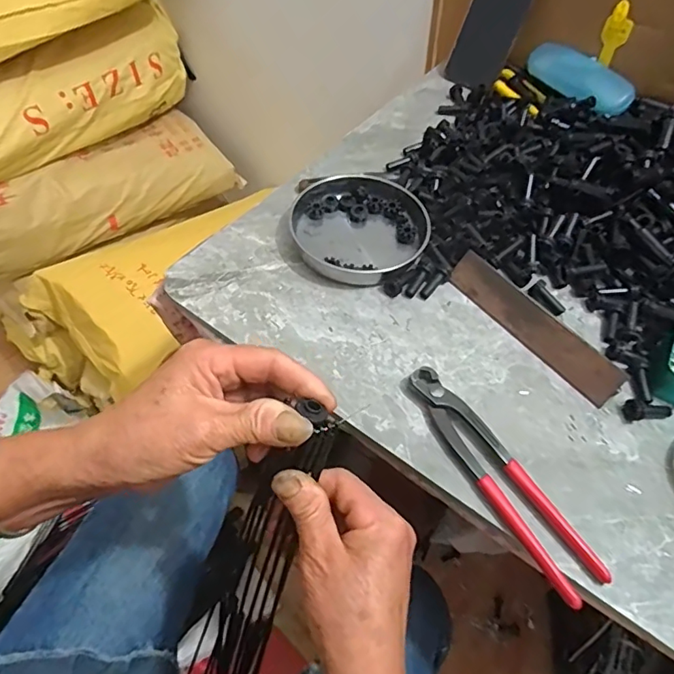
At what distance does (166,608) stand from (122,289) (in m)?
0.738

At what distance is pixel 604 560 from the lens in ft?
1.237

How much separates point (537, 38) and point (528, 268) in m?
0.422

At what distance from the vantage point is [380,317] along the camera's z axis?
49.3 centimetres

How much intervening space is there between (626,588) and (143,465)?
343 millimetres

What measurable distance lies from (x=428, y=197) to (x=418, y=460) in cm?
30.2

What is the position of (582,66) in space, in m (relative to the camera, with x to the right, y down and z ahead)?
(0.346, -0.381, 0.725)

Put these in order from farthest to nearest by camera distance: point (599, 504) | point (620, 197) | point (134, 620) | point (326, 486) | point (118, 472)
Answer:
point (620, 197) > point (134, 620) > point (599, 504) > point (326, 486) > point (118, 472)

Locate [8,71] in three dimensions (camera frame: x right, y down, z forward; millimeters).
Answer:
(-602, -487, 945)

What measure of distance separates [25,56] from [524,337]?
3.391 ft

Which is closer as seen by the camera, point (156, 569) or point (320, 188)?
point (156, 569)

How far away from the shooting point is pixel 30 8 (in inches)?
34.74

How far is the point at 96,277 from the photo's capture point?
104.8 centimetres

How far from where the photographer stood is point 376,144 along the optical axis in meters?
0.660

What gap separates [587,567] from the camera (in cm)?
37.0

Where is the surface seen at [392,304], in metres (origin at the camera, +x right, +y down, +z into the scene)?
(0.054, -0.032, 0.503)

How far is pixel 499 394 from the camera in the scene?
17.81 inches

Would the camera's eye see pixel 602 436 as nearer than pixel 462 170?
Yes

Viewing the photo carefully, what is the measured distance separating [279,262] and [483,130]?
0.325 meters

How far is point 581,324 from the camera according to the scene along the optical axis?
0.506 m

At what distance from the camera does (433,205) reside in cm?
56.7

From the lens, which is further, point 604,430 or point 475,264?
point 475,264

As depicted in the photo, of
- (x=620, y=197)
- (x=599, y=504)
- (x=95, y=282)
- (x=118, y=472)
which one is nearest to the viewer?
(x=118, y=472)
